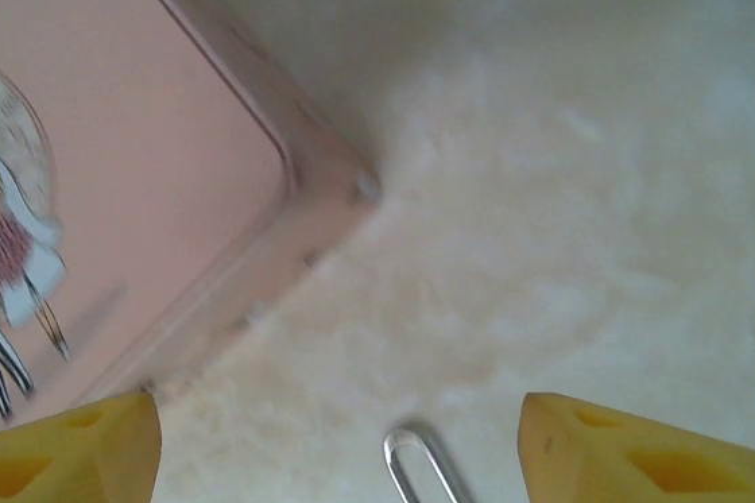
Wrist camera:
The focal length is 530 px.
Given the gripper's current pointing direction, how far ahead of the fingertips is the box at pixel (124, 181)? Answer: 9.4 cm
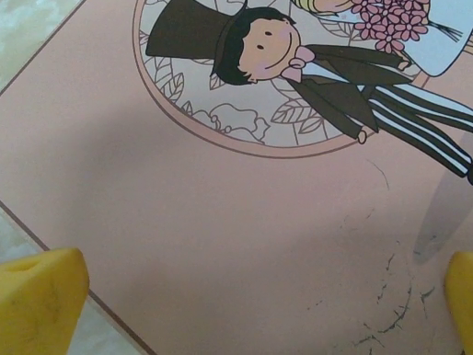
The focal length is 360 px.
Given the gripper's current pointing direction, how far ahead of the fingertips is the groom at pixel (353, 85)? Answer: 13.0 cm
